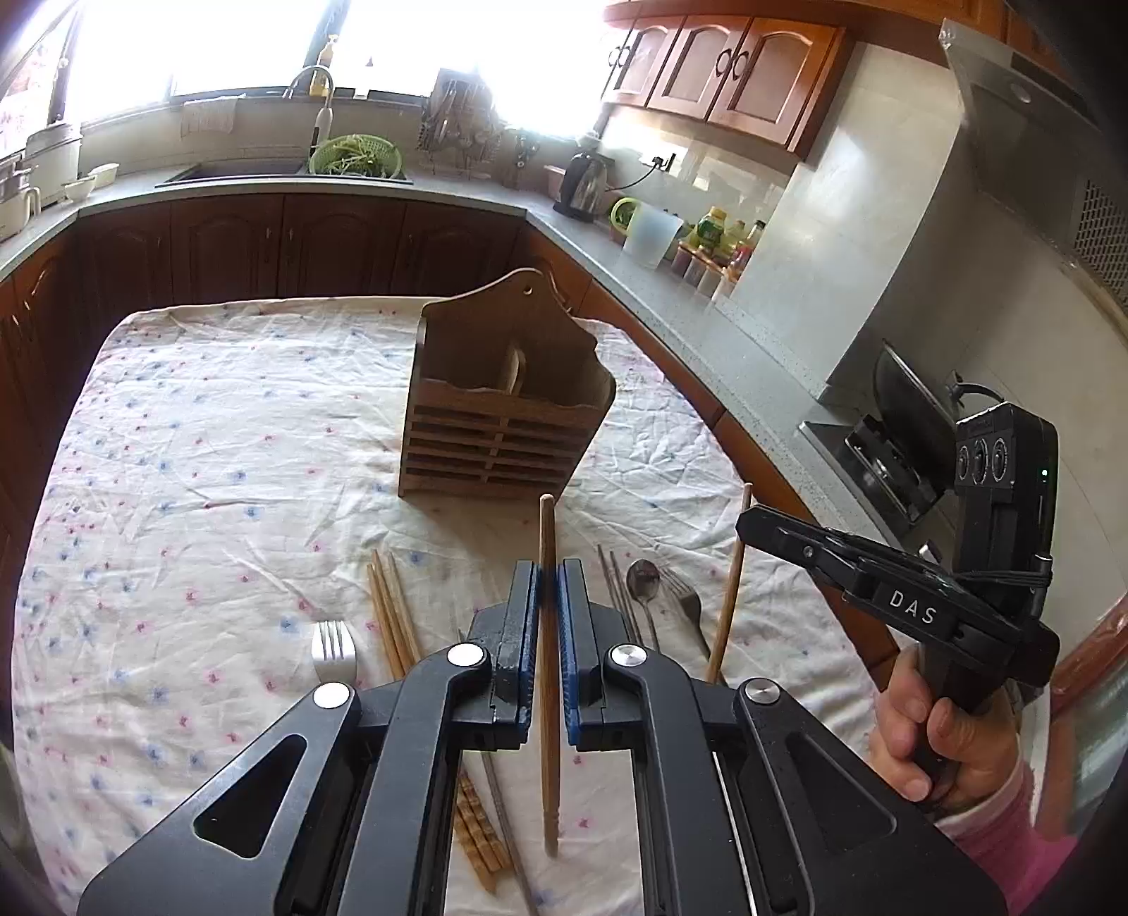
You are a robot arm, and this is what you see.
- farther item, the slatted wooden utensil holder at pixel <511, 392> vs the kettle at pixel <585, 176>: the kettle
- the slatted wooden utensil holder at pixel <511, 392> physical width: 0.147 m
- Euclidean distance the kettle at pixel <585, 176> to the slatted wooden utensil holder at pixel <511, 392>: 1.265 m
